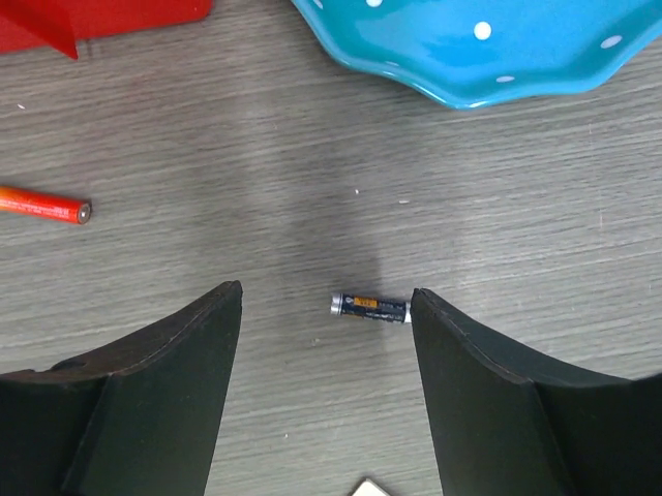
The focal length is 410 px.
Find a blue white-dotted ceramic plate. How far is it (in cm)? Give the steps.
Position in the image: (486, 47)
Opposite edges: (329, 54), (635, 54)
Span in the image = 635 - 329 = 306 px
Physical span ≈ 11.7 cm
Distance from the camera = focal length · physical span / span in the image = 410 · 11.7 / 306 = 15.7 cm
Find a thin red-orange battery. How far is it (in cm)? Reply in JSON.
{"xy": [41, 205], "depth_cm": 17.1}
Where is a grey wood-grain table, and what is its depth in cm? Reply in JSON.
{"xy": [259, 145], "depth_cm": 18.0}
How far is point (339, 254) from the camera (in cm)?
18.4
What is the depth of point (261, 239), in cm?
18.3
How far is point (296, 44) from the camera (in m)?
0.176
